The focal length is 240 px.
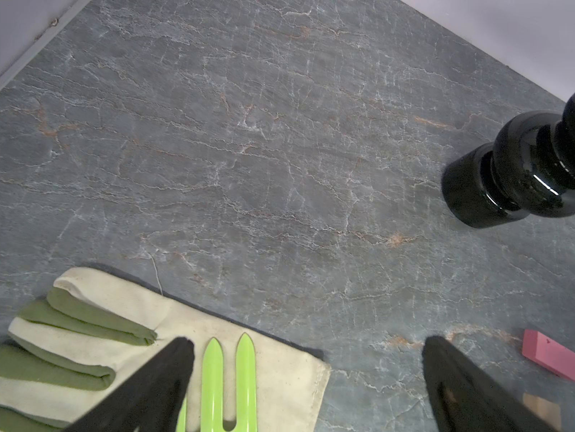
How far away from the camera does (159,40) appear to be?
0.922 ft

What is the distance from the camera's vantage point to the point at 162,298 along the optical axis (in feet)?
0.708

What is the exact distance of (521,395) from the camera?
251 mm

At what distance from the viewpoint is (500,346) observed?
0.260 meters

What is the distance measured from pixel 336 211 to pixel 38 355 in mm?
265

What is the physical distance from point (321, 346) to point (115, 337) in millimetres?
171

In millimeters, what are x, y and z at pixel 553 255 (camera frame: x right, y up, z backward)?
(360, -50, -303)

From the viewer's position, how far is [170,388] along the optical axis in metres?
0.087

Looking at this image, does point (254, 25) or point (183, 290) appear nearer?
point (183, 290)

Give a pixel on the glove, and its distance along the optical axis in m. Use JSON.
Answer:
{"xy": [187, 314], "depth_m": 0.216}

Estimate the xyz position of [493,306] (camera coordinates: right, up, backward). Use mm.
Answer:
(243, -100, -271)

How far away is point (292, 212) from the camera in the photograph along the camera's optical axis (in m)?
0.258

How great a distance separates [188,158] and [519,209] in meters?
0.350

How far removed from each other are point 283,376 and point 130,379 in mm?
169

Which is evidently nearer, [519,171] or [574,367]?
[519,171]

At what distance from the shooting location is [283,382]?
214 millimetres

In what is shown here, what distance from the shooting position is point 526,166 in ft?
0.681
